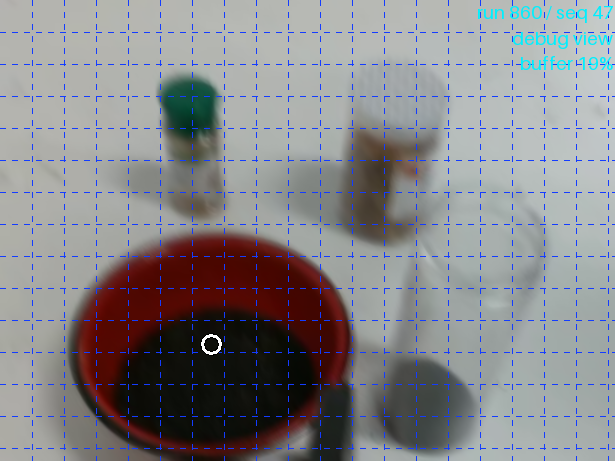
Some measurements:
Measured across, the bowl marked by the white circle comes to 15.5 centimetres.
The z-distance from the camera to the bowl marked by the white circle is 51.0 centimetres.
